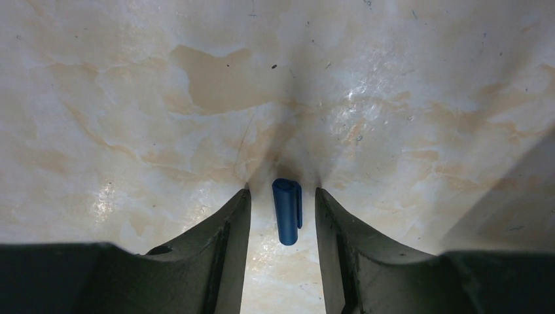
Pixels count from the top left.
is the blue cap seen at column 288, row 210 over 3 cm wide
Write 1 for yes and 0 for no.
0
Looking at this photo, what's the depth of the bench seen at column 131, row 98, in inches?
About 4.8 in.
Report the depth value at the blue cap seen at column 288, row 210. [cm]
It's roughly 14.5 cm from the lens.
